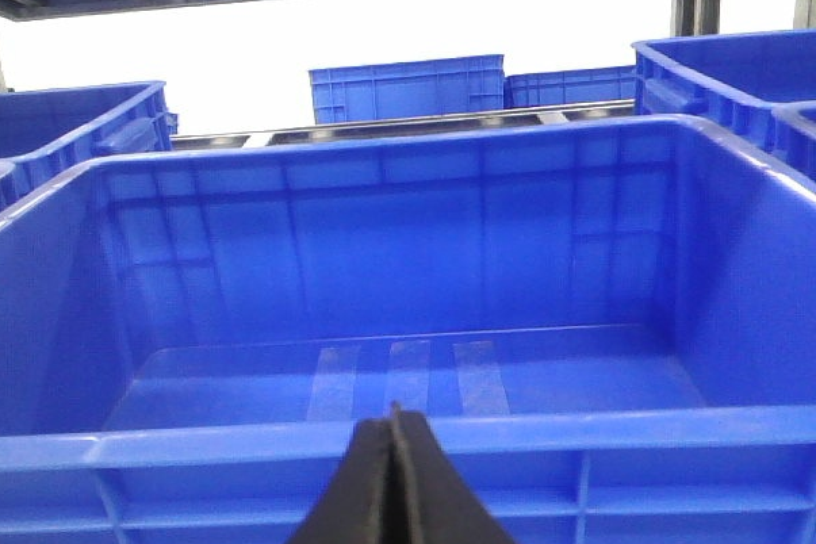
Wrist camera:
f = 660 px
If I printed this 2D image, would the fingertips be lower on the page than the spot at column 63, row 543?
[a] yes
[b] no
b
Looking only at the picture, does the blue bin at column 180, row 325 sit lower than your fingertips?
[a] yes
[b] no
b
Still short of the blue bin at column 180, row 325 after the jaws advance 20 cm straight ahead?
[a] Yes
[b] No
a
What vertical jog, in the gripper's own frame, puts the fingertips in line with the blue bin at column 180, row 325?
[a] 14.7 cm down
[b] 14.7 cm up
a
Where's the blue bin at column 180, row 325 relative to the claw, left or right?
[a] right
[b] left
b
